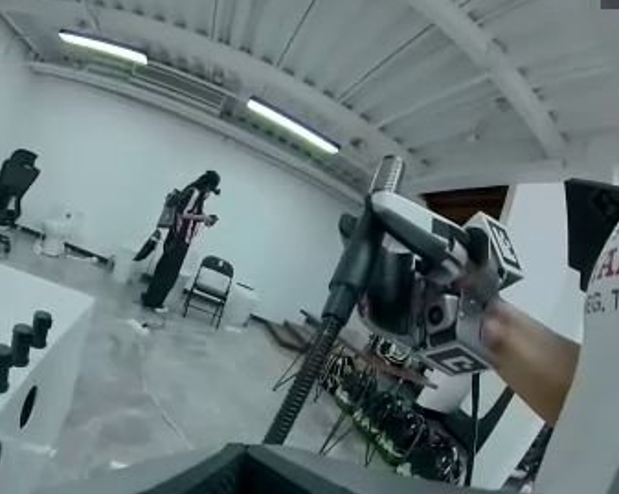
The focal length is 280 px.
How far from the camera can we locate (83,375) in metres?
1.048

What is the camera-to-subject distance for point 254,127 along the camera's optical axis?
428.0 centimetres

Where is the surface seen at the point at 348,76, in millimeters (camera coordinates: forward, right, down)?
(2572, 413, -1608)

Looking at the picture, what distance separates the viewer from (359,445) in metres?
1.845

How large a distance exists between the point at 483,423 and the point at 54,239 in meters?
4.993

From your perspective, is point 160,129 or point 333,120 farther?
point 160,129

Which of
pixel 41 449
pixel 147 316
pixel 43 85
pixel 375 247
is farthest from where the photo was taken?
pixel 43 85

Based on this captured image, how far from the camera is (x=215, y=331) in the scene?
2923 millimetres

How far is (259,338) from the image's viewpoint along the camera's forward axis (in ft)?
11.518

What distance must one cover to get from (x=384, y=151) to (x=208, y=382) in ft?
10.000

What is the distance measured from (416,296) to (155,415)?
56.72 inches

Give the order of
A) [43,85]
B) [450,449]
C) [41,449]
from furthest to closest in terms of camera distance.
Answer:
[43,85] → [450,449] → [41,449]

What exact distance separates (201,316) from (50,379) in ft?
9.409

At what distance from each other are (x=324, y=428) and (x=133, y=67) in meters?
4.608

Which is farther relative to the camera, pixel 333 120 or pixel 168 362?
pixel 333 120

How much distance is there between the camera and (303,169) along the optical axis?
4.215m

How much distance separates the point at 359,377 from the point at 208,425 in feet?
5.669

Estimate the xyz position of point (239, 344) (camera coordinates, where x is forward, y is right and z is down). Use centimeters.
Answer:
(288.5, -75.9, 108.5)

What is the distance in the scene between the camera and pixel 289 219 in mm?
4484

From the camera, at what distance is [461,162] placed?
2.929 meters

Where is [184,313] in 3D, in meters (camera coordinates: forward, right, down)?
(2.914, -1.440, 0.744)

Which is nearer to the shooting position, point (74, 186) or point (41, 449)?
point (41, 449)

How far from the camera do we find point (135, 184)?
11.465ft
